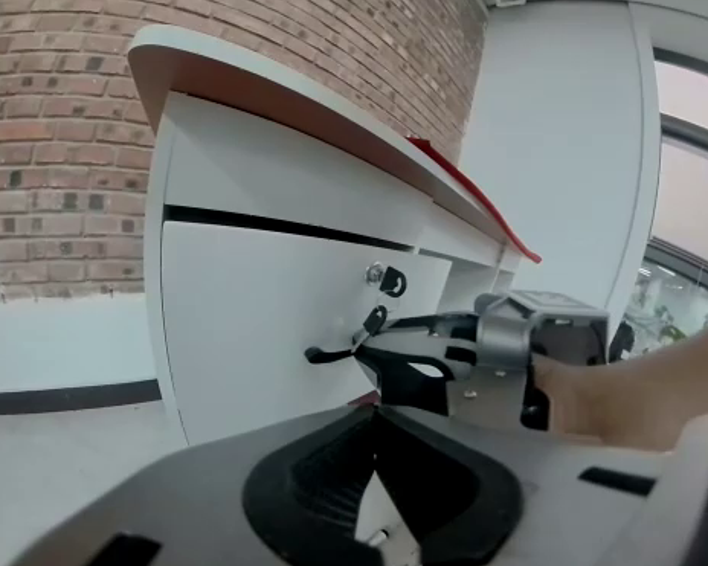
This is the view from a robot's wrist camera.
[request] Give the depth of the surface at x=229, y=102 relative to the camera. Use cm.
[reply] Approximately 13.1 cm.
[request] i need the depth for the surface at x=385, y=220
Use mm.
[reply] Its depth is about 278 mm.
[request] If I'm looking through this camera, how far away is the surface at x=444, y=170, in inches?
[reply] About 8.7 in.
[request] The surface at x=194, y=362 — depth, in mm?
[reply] Depth: 185 mm.
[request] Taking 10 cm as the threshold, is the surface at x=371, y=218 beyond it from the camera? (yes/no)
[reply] yes
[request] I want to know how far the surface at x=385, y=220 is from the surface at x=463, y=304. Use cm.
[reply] Straight line: 62.2 cm.
